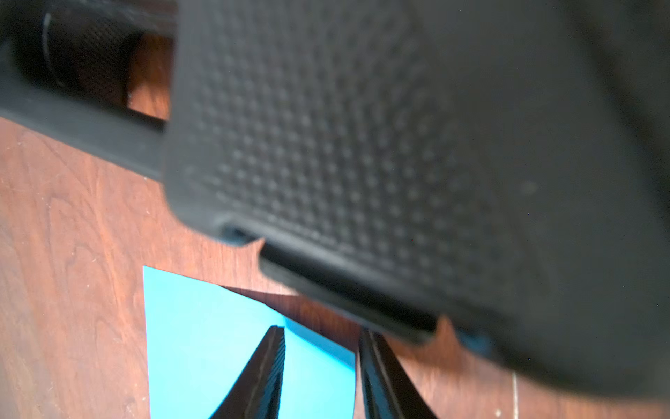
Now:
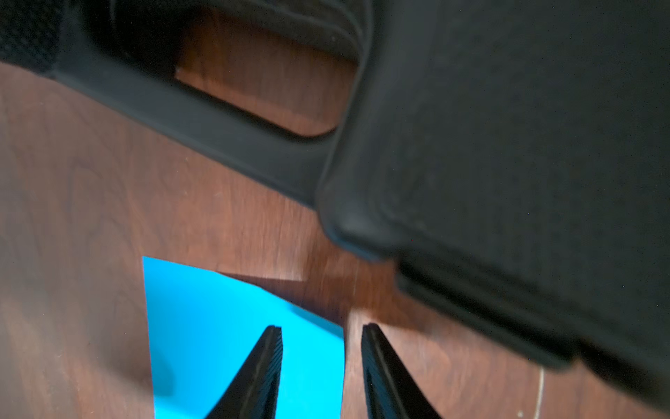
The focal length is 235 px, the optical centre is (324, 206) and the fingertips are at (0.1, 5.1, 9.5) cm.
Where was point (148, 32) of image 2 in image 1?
[87, 63]
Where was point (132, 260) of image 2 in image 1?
[106, 284]
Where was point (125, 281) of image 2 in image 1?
[102, 306]
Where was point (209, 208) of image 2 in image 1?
[169, 224]
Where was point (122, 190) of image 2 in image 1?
[92, 215]
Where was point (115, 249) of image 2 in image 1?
[91, 275]
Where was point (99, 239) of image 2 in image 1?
[77, 266]
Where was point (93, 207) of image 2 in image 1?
[69, 235]
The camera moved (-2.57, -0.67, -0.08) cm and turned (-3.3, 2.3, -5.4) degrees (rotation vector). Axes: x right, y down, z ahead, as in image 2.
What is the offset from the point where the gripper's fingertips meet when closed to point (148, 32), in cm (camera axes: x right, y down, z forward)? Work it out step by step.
Match in image 1: (87, 63)
Lens distortion: small
Corrected for the turn = (87, 63) rotated by (3.3, -2.3, 5.4) degrees = (73, 13)
Disparity in x = 73 - 148 = -75 px
Pixels from centre = 73 - 324 = -251 px
Depth = (focal length * move right - pixels from centre * move ahead) / disparity = (235 * (-2.57) - (-251) * (-0.08)) / (-75) = (-603.95 - 20.08) / (-75) = -624.03 / (-75) = 8.3 cm
Right of the camera ~ -6.2 cm
Down from the camera ~ -5.7 cm
From the fingertips = (right, down, depth) - fingertips = (-6.2, -5.7, 8.3) - (0.1, 5.1, 9.5) = (-6.3, -10.8, -1.2) cm
Between the fingers? no
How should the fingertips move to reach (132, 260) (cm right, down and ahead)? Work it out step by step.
Match in image 1: (106, 284)
Lens distortion: small
Corrected for the turn = (106, 284) rotated by (3.3, -2.3, 5.4) degrees = (85, 250)
Disparity in x = 85 - 132 = -47 px
Pixels from centre = 85 - 324 = -239 px
Depth = (focal length * move right - pixels from centre * move ahead) / disparity = (235 * (-2.57) - (-239) * (-0.08)) / (-47) = (-603.95 - 19.12) / (-47) = -623.07 / (-47) = 13.3 cm
Right of the camera ~ -10.9 cm
Down from the camera ~ 2.9 cm
From the fingertips = (right, down, depth) - fingertips = (-10.9, 2.9, 13.3) - (0.1, 5.1, 9.5) = (-11.0, -2.2, 3.8) cm
Between the fingers? no
